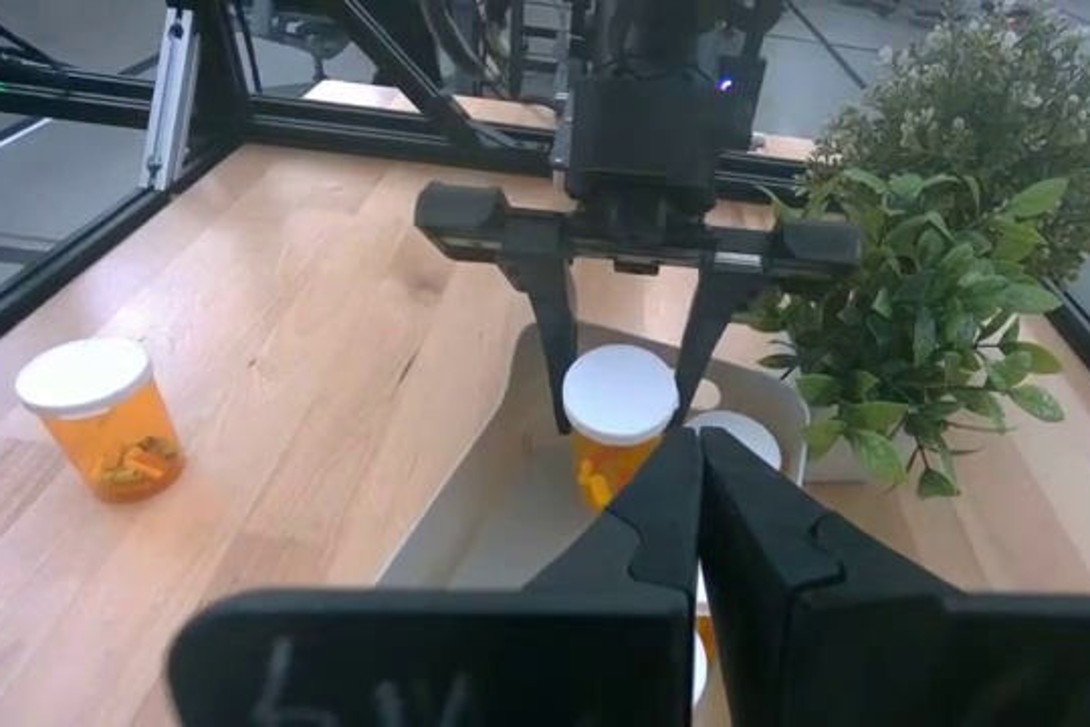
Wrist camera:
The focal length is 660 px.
Depth reading at the pill bottle located at [89, 390]?
27.6 centimeters

Longest side of the pill bottle located at [89, 390] — how long?
7.6 centimeters

